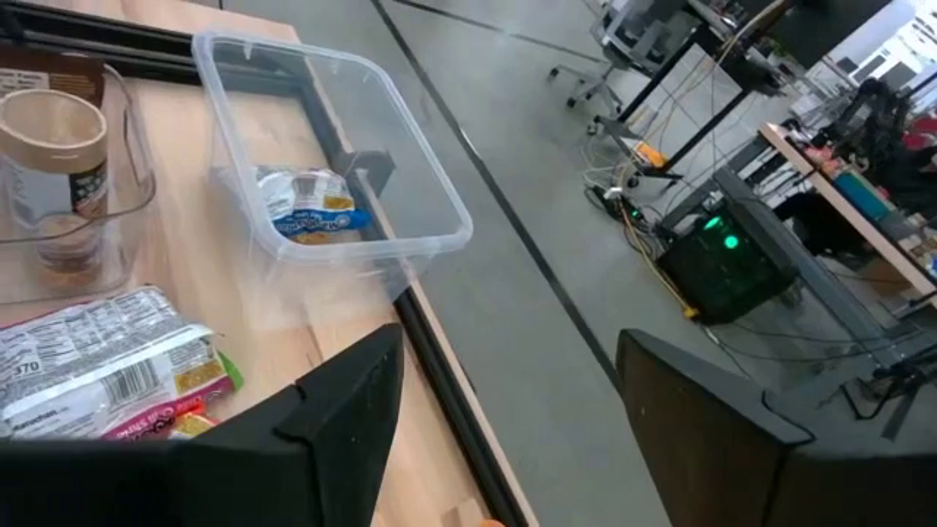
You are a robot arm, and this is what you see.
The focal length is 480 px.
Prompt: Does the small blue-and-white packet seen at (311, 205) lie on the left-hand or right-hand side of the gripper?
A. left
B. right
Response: A

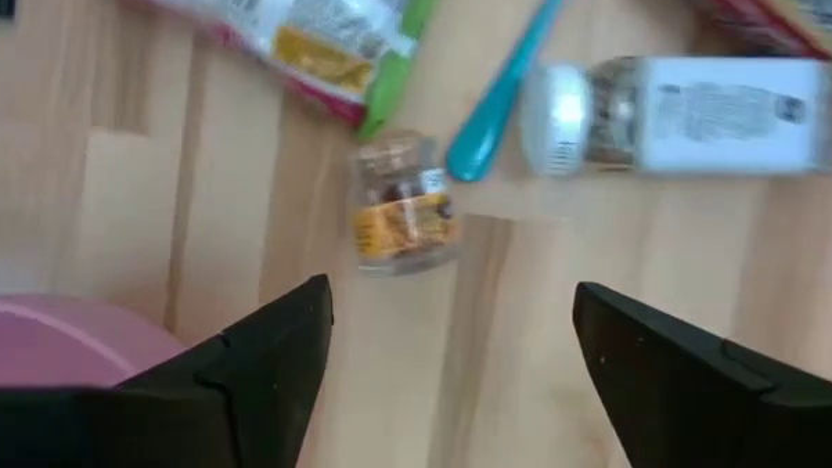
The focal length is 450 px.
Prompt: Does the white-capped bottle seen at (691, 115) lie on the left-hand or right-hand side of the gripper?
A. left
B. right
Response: B

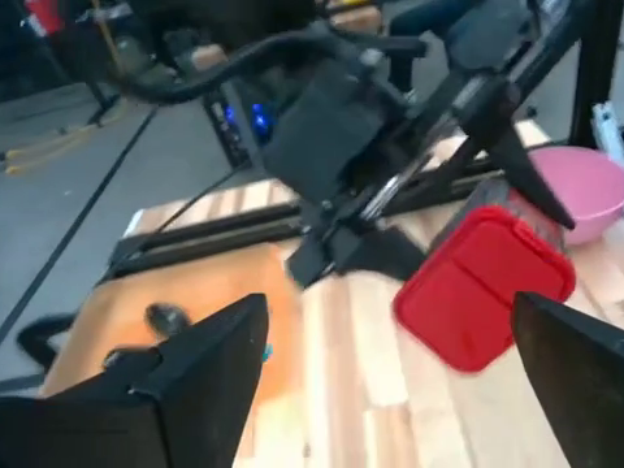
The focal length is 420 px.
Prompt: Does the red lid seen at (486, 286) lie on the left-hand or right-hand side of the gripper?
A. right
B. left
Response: A

